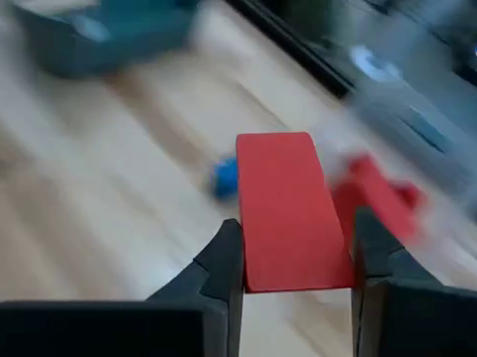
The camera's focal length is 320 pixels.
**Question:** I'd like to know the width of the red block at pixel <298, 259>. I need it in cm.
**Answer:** 2.9 centimetres

